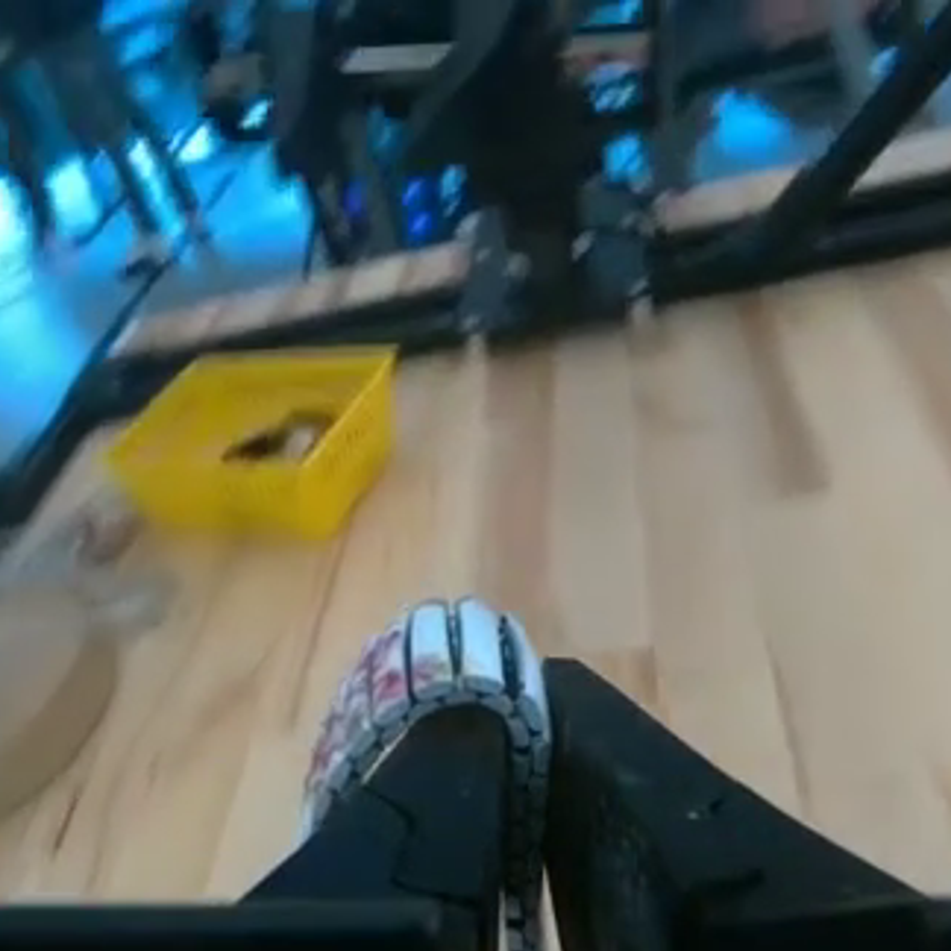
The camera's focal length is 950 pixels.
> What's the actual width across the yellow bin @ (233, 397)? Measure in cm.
16.4
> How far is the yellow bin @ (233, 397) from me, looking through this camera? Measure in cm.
62.0
